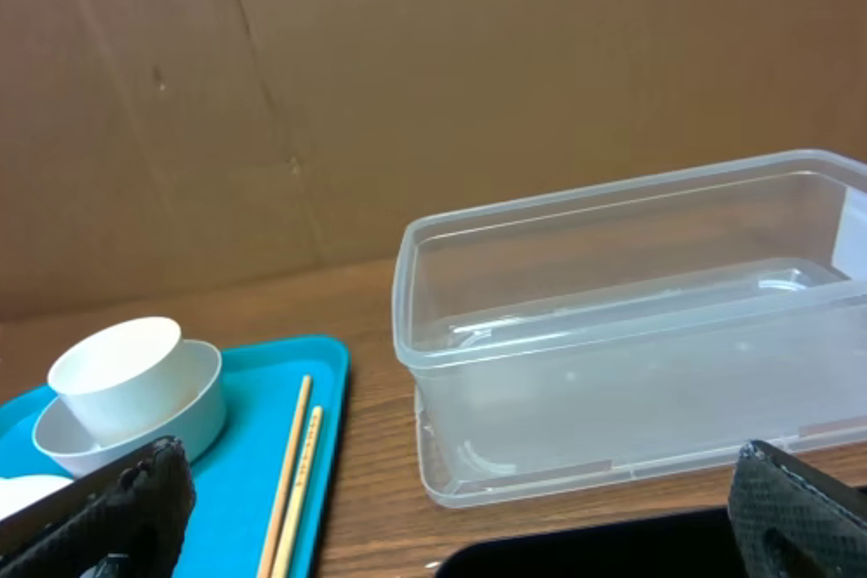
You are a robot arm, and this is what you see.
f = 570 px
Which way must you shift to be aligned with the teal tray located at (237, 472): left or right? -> left
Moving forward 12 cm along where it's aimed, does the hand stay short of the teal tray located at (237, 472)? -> yes
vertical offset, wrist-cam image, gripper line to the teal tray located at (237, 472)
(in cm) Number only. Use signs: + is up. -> -20.6
